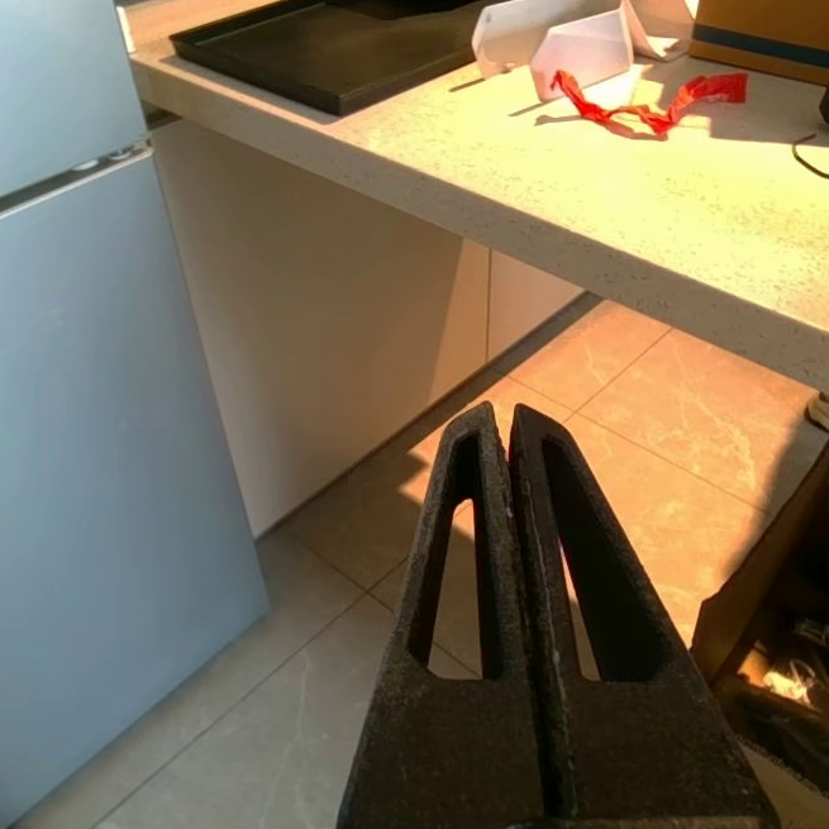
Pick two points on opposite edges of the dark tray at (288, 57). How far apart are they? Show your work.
Physical size ≈ 27.4 cm
Endpoints: (182, 57), (472, 57)
Size in pixels = 472 - 182 = 290 px
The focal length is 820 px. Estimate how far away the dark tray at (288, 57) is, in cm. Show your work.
Depth = focal length * physical size / size in pixels = 820 * 27.4 / 290 = 77.5 cm
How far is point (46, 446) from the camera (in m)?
0.849
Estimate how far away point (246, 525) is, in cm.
115.8
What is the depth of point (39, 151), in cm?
70.8
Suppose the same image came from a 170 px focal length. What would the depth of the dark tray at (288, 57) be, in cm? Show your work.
Depth = focal length * physical size / size in pixels = 170 * 27.4 / 290 = 16.1 cm
